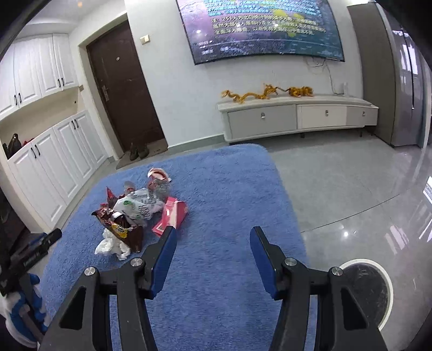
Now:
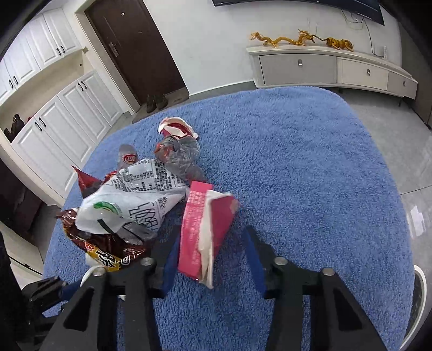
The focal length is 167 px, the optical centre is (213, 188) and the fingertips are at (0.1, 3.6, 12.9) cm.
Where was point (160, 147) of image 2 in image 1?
[151, 183]
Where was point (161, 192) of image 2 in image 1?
[151, 204]
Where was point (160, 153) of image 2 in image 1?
[151, 186]
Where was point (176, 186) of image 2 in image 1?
[158, 202]
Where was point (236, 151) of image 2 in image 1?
[190, 187]
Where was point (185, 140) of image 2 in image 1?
[163, 182]
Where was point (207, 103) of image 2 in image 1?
[178, 159]
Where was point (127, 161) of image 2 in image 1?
[130, 191]
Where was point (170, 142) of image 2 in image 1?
[156, 181]
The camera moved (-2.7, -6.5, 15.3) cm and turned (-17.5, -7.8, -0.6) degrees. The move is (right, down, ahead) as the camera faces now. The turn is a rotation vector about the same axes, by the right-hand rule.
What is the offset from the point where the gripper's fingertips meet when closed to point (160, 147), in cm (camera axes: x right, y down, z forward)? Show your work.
Same point in image 1: (151, 183)
Lens distortion: too large to triangulate
Depth ≈ 14.1 cm
Right of the camera ≈ -4.8 cm
Down from the camera ≈ -3.6 cm
Offset = (right, down, depth) − fingertips = (-4.8, -3.6, 14.1) − (0.1, 3.6, 12.9) = (-4.9, -7.2, 1.2) cm
Is that point where the fingertips would close? no
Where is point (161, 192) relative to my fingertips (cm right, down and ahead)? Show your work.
Same point in image 1: (151, 204)
Lens distortion: small
Corrected for the turn = (151, 204) rotated by (17.5, 7.8, 0.6) degrees = (175, 152)
Shift in y = 152 − 192 = -40 px
Pixels from centre = 152 − 188 = -36 px
Depth = (focal length × move down − pixels from centre × move ahead) ÷ shift = (167 × (-6.5) − (-36) × 15.3) ÷ (-40) = (-1085.5 − (-550.8)) ÷ (-40) = -534.7 ÷ (-40) = 13.4 cm
Right of the camera ≈ -4.4 cm
Down from the camera ≈ 0.4 cm
Offset = (right, down, depth) − fingertips = (-4.4, 0.4, 13.4) − (0.1, 3.6, 12.9) = (-4.5, -3.2, 0.5) cm
Is that point where the fingertips would close? no
